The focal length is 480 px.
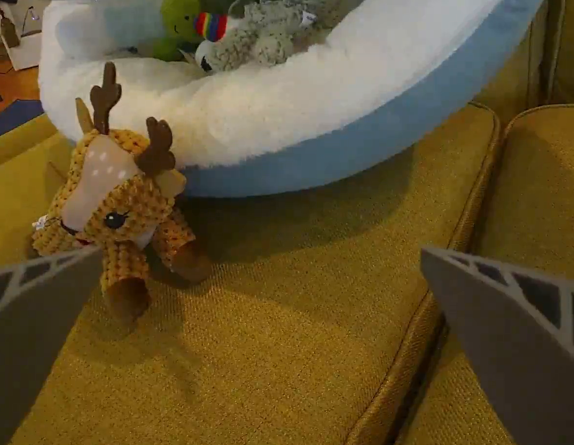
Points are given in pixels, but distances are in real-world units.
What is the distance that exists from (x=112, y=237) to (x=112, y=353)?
7.6 centimetres

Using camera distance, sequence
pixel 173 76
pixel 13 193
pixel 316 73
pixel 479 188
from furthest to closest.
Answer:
1. pixel 13 193
2. pixel 479 188
3. pixel 173 76
4. pixel 316 73

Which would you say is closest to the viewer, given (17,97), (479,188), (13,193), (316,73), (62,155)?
(316,73)

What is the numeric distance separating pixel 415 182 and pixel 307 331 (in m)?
0.168

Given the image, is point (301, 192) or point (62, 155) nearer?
point (301, 192)

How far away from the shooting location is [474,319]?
0.310ft

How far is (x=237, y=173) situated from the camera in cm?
32.8

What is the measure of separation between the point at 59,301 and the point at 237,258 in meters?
0.266

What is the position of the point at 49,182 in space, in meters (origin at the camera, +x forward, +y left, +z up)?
(0.505, 0.262, 0.039)

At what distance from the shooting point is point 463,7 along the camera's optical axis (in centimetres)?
26.8

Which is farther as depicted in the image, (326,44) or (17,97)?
(17,97)

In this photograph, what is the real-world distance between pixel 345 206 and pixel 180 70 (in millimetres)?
189

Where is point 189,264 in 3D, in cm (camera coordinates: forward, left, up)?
(33.9, 6.8, -3.1)

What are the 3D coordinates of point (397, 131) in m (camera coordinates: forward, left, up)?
(0.309, -0.074, 0.058)

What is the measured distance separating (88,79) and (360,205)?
26.0cm

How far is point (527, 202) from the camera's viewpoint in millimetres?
366

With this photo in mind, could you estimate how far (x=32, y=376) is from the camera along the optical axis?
8.7cm

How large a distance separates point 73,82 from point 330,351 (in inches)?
12.43

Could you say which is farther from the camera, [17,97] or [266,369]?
[17,97]

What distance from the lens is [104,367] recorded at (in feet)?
0.984

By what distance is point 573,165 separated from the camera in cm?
37.2

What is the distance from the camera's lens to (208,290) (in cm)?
34.0

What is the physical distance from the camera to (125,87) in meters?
0.370
